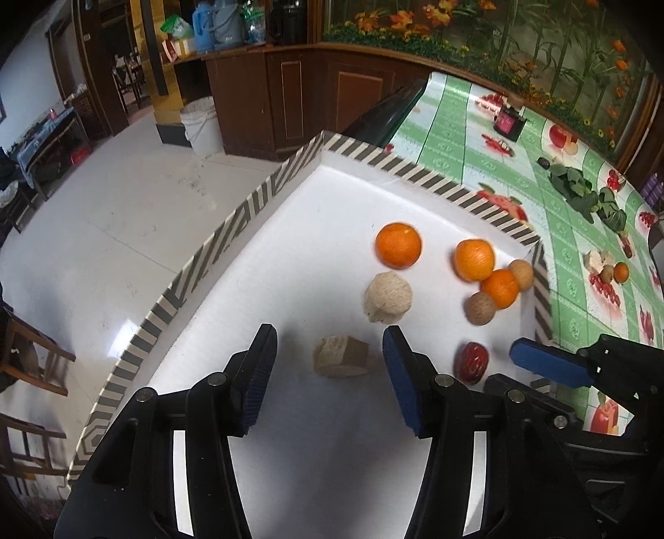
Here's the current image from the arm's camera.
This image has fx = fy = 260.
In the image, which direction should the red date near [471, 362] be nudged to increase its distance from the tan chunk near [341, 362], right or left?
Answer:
Right.
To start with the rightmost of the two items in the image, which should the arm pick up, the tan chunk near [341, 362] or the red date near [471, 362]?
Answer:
The red date.
